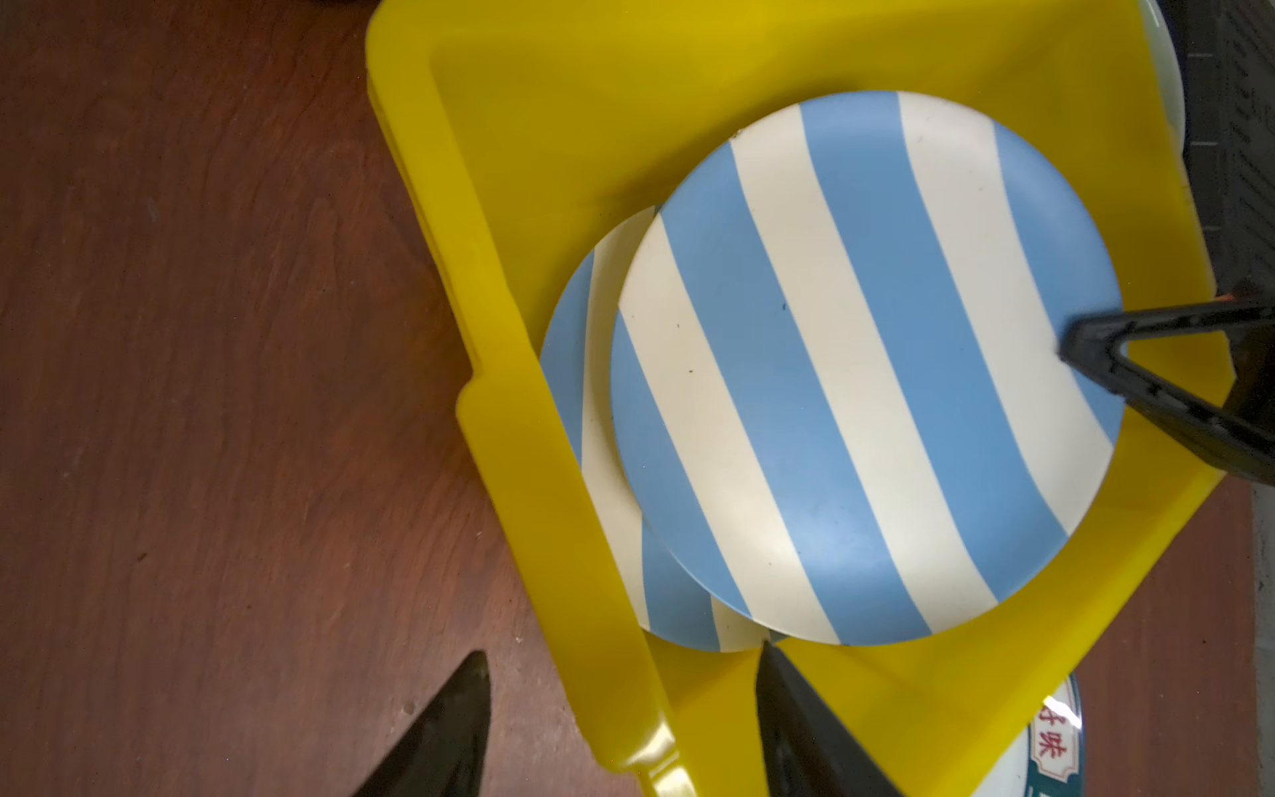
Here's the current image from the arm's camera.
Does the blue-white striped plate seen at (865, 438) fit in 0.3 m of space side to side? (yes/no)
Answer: yes
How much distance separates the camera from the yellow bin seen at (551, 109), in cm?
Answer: 13.6 cm, roughly.
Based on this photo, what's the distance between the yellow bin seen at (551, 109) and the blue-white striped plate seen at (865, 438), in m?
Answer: Close to 0.156 m.
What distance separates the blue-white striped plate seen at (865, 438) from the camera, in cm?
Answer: Approximately 17.4 cm.
